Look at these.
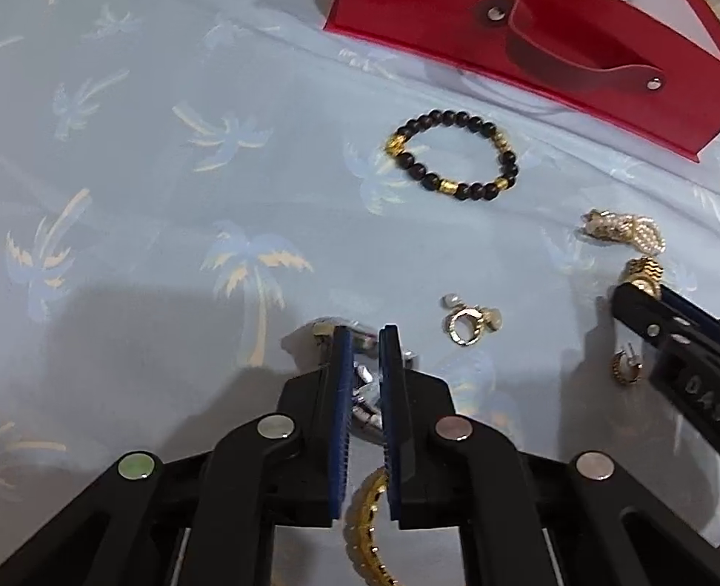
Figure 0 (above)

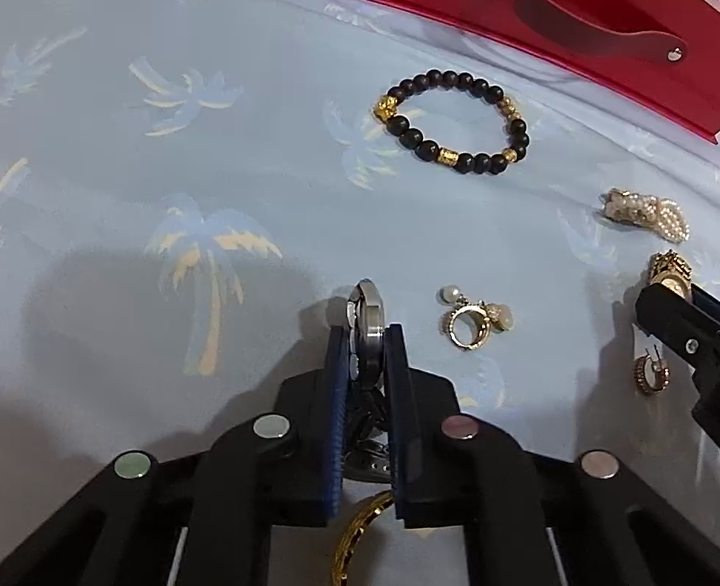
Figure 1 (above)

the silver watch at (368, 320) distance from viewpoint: 11.8cm
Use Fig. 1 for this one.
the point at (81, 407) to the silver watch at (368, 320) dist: 8.5cm
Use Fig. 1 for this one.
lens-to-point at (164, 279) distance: 13.0cm
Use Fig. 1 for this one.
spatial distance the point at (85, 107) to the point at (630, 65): 30.3cm
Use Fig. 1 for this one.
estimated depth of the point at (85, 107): 14.5cm
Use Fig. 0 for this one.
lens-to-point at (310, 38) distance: 24.5cm
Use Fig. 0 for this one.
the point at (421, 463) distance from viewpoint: 7.8cm
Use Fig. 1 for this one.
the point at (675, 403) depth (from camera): 15.6cm
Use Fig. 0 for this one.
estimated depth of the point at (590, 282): 20.8cm
